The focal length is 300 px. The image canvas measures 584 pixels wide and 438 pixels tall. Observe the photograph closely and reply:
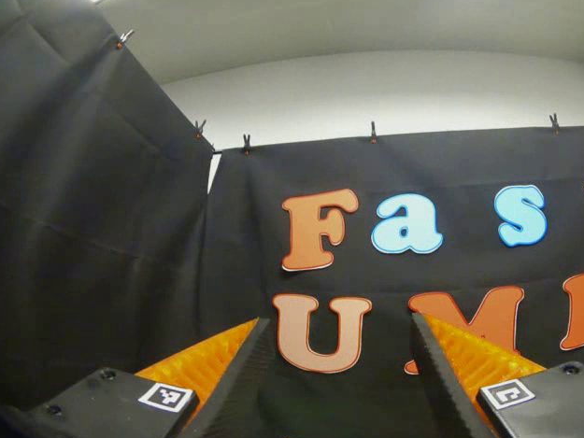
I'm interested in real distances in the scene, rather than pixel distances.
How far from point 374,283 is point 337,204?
0.31 m

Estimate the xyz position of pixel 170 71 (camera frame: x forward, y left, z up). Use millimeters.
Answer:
(2368, 1226, 1529)

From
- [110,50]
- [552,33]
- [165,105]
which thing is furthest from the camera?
[552,33]

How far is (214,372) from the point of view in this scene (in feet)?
0.33

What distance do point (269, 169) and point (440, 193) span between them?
62.1 centimetres

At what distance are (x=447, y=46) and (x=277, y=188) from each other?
2030 millimetres

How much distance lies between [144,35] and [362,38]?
1.84 m

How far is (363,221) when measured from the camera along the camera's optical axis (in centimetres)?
90.2

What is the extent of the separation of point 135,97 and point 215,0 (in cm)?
156.5

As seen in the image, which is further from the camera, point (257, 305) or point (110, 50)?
point (257, 305)

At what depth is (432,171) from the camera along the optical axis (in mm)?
871

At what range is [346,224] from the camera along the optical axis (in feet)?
3.03

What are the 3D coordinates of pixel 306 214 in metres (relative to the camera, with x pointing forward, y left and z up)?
(0.990, -0.046, 0.017)

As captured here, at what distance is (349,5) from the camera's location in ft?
5.16

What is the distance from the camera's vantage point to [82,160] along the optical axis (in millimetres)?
598

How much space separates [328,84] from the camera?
1898 millimetres

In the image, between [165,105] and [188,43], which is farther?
[188,43]

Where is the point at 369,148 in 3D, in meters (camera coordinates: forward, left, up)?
(0.998, -0.271, 0.282)

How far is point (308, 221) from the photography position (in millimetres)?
975

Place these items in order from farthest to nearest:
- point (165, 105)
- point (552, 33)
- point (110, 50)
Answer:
point (552, 33) → point (165, 105) → point (110, 50)

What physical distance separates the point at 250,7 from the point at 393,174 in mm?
1855

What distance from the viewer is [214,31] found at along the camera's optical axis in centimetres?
188.9

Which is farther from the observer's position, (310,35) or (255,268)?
(310,35)
